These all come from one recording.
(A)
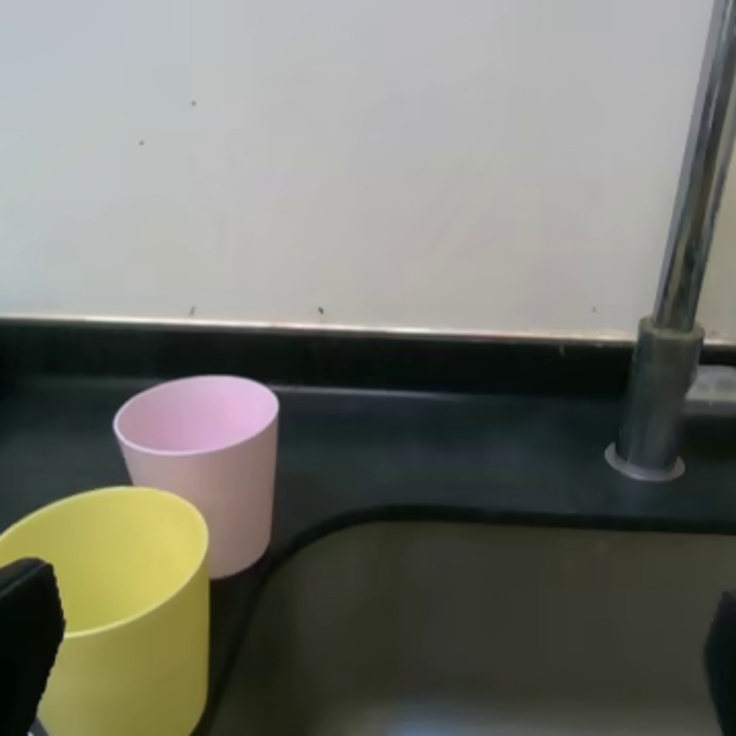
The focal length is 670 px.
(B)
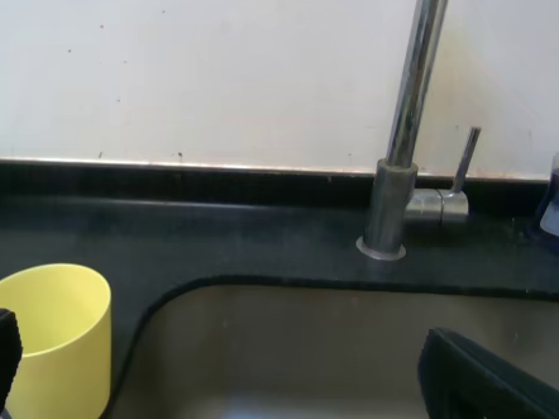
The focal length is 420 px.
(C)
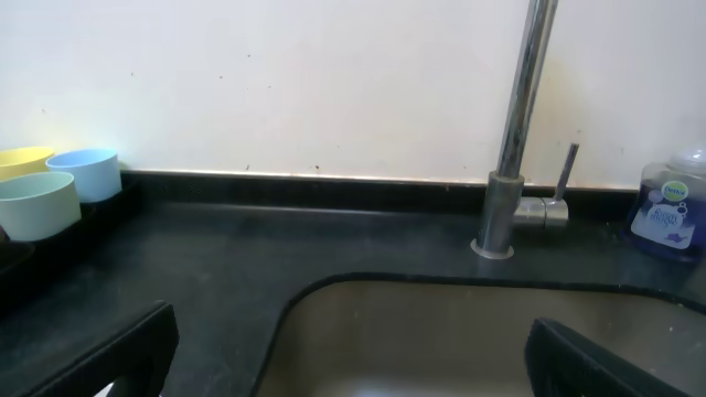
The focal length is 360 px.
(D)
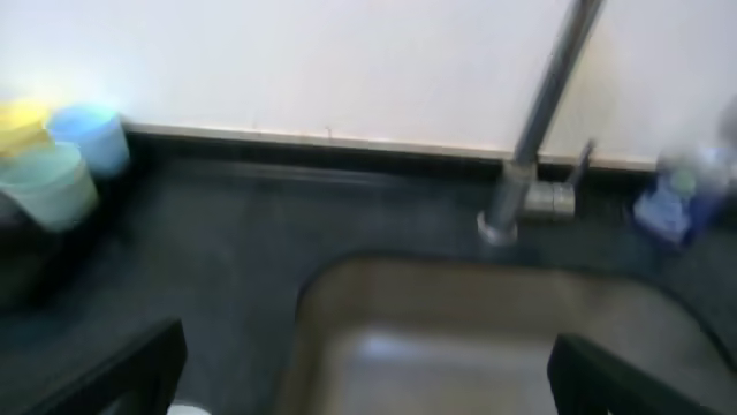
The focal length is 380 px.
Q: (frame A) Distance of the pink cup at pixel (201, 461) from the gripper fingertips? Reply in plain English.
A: Distance from the fingertips to the pink cup at pixel (201, 461): 213 millimetres.
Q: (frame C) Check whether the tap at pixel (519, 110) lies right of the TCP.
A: Yes.
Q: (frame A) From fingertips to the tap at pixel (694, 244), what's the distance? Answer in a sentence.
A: The Euclidean distance from the gripper fingertips to the tap at pixel (694, 244) is 354 millimetres.
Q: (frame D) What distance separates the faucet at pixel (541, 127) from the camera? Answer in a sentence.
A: The faucet at pixel (541, 127) lies at roughly 390 millimetres from the camera.
